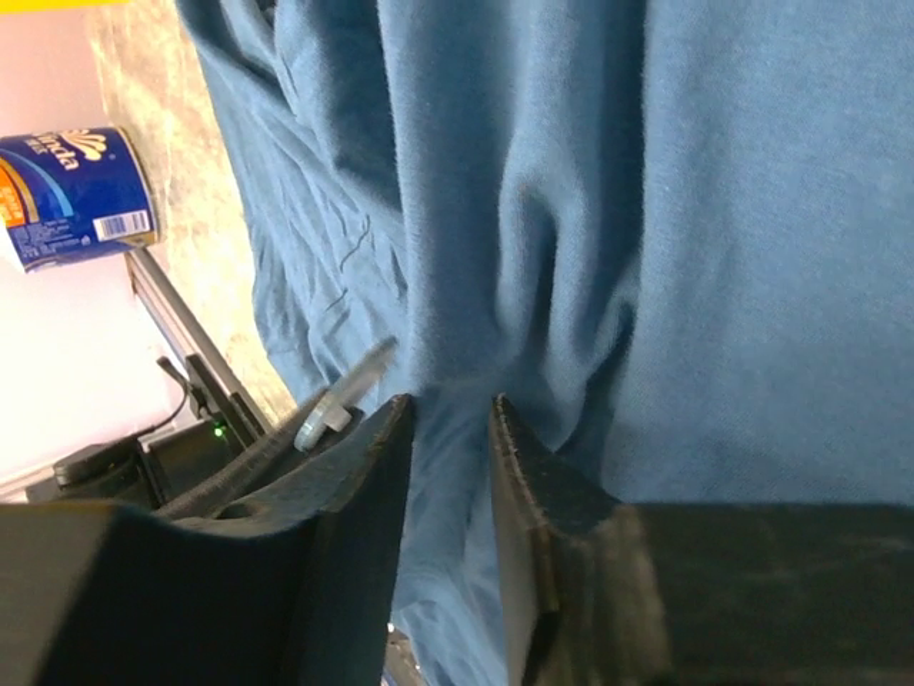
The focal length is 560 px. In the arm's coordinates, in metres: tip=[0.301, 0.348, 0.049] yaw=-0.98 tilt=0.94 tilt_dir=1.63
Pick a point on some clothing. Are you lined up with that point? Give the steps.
Clothing: pixel (626, 215)
Where the gripper would land if lowered straight down: (453, 407)
Offset right in the picture ≈ 0.031 m
Offset up in the picture ≈ 0.054 m
Picture right, in the arm's axes = (cos(yaw), sin(yaw)) = (cos(-0.98), sin(-0.98)) = (0.557, -0.830)
Picture up, in the arm's axes = (-sin(yaw), cos(yaw)) = (0.830, 0.557)
Move = offset right × picture right + offset up × picture up = 0.031 × (0.557, -0.830) + 0.054 × (0.830, 0.557) = (0.062, 0.004) m
Target = tip + move = (0.301, 0.348) + (0.062, 0.004) = (0.363, 0.352) m
Length of the move = √(0.062² + 0.004²) = 0.062 m
Lined up (within 0.02 m)? 0.062 ≥ 0.02, so no
